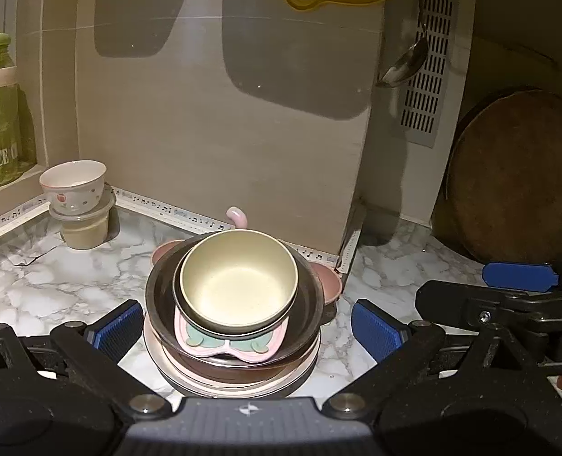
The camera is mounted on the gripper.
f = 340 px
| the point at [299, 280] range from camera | 337 mm |
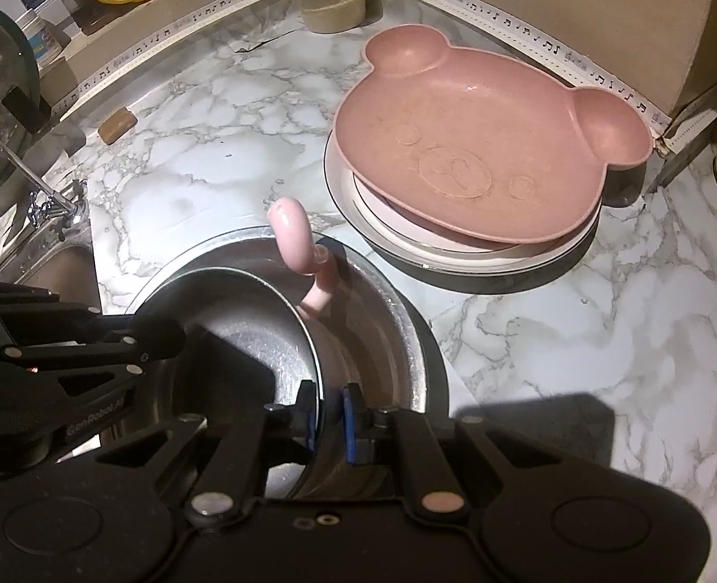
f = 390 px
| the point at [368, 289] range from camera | 184 mm |
